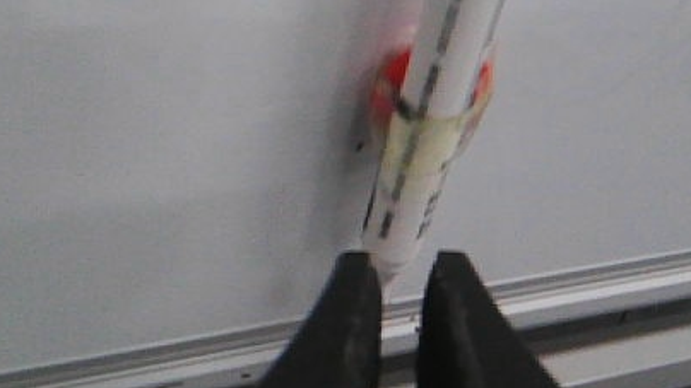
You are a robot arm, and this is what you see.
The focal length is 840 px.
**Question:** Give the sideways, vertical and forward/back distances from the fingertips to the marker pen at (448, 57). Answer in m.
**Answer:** 0.010 to the right, 0.017 up, 0.059 forward

